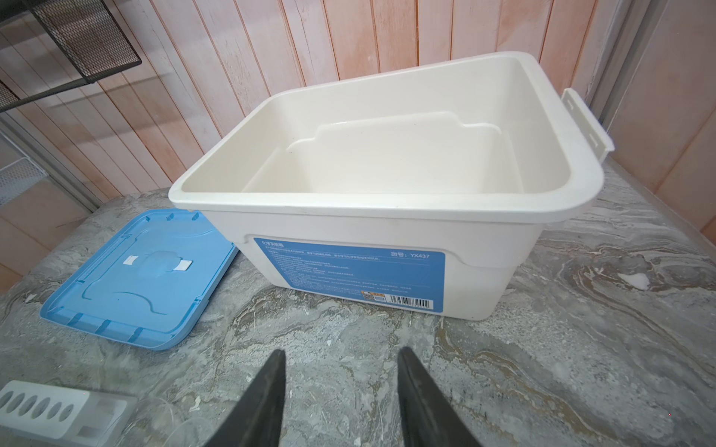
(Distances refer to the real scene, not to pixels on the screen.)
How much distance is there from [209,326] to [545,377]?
37.0 cm

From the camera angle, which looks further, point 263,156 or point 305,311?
point 263,156

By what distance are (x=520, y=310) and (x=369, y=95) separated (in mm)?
292

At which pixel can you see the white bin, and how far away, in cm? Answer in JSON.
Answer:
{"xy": [386, 205], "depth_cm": 15.3}

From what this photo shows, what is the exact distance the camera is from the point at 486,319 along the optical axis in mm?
253

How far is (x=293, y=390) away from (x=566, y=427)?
230 mm

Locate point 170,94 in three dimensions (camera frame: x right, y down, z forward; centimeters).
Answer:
(-34.9, -24.0, 51.2)

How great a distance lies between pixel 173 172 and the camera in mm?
638

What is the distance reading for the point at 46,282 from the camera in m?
0.506

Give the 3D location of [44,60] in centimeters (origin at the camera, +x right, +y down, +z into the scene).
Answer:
(-58.7, -29.8, 49.4)

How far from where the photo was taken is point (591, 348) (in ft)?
0.714

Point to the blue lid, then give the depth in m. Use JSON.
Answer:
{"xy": [135, 278], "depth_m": 0.432}

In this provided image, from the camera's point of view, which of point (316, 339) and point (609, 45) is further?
point (609, 45)

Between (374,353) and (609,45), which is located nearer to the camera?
(374,353)

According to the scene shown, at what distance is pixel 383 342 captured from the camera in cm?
26.4

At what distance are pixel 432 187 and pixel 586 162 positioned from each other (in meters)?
0.249

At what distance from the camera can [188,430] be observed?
0.832ft

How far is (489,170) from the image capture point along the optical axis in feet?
1.022

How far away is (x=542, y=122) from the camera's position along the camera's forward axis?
17.8 centimetres
